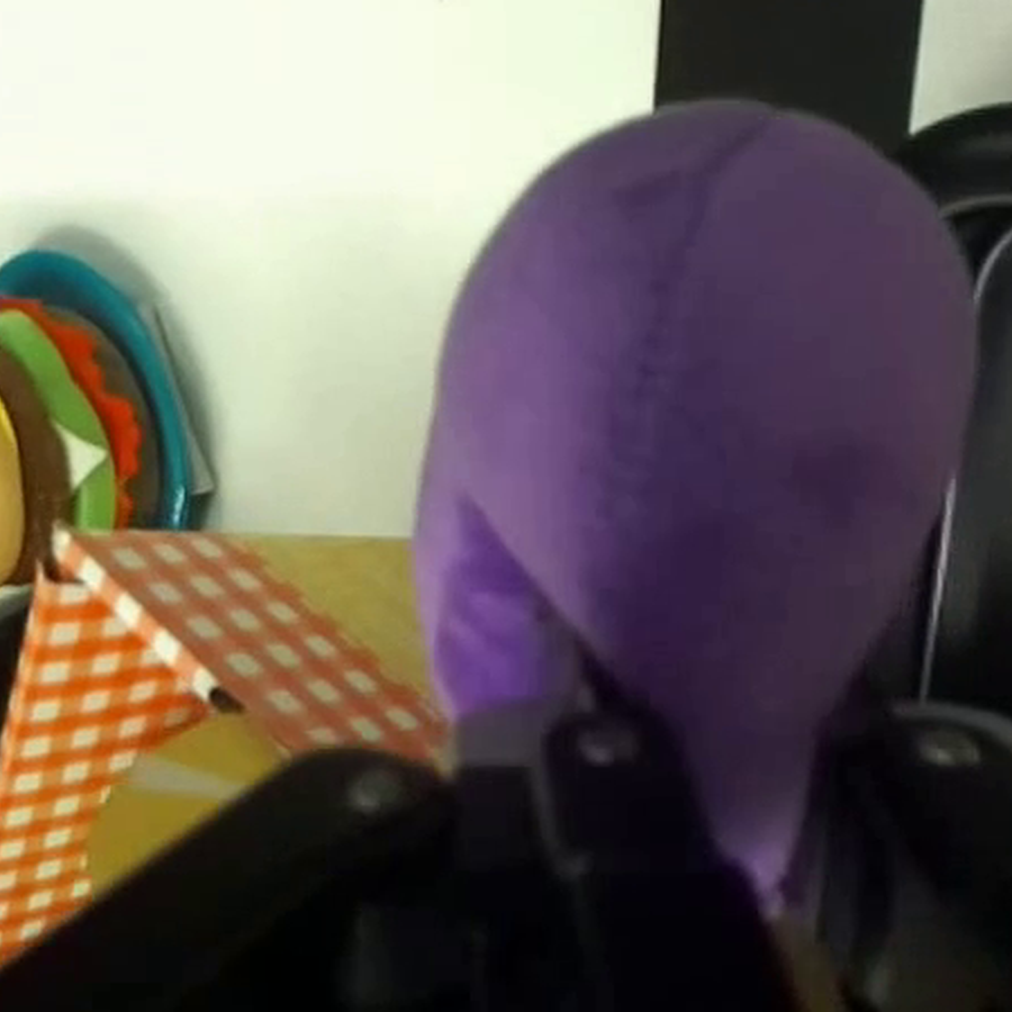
- will need to grip the purple plush toy, how wide is it
(in cm)
= 5
- Which lies at a shorter distance from the camera: the purple plush toy or the toy burger?
= purple plush toy
